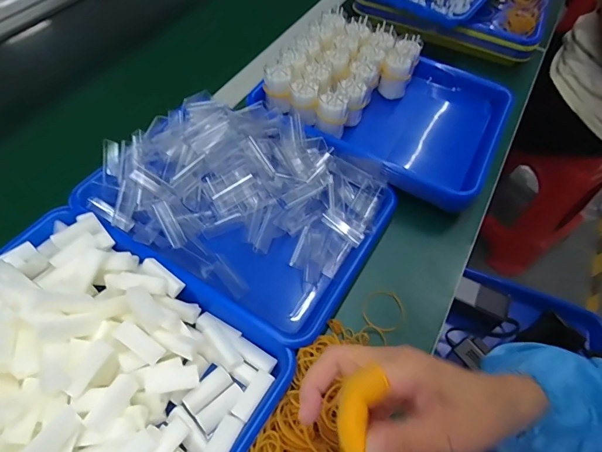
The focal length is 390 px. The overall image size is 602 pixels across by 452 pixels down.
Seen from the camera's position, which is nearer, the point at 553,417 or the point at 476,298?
the point at 553,417

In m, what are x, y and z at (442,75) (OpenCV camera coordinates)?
(0.224, -0.239, 0.617)

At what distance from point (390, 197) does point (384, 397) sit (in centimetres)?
30.5

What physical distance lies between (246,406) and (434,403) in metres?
0.18

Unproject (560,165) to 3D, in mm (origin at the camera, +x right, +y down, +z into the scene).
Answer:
(717, -168, 1078)

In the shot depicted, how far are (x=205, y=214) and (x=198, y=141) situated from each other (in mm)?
98

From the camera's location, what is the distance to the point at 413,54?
1.890ft

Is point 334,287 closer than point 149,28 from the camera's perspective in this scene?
Yes

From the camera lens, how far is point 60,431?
1.026 ft

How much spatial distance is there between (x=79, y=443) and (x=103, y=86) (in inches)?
60.17

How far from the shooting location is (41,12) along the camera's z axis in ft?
5.46

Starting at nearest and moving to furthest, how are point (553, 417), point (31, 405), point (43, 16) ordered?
point (553, 417) → point (31, 405) → point (43, 16)

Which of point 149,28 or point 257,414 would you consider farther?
point 149,28

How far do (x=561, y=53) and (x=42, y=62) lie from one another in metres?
1.90

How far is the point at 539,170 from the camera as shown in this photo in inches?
44.70

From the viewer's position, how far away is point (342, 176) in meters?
0.49

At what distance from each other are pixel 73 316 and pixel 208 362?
0.419ft

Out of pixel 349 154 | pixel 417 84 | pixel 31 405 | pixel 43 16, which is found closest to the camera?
pixel 31 405

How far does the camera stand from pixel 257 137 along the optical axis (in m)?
0.50

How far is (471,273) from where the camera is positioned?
712 millimetres

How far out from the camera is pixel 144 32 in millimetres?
1524

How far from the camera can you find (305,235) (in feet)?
1.52

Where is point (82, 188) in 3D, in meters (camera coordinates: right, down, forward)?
(-0.258, -0.044, 0.462)
